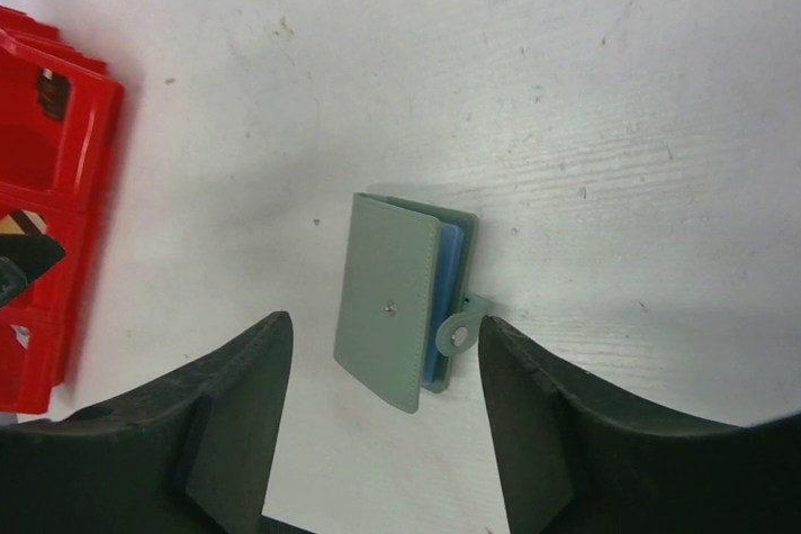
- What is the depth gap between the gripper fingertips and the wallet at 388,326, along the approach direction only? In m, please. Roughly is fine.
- 0.06 metres.
